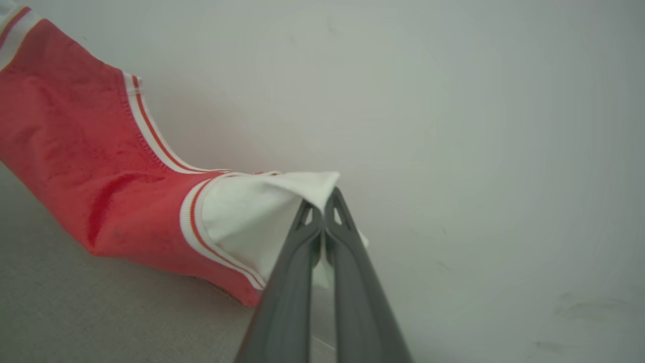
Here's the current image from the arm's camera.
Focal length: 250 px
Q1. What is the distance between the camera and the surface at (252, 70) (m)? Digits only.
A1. 0.310

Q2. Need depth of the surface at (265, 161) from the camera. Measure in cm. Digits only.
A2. 36.4

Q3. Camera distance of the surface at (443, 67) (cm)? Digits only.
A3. 24.8

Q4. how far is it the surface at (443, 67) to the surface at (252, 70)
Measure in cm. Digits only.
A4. 22.2

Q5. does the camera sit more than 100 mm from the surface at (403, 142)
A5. yes

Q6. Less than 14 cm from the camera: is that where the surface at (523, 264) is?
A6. no

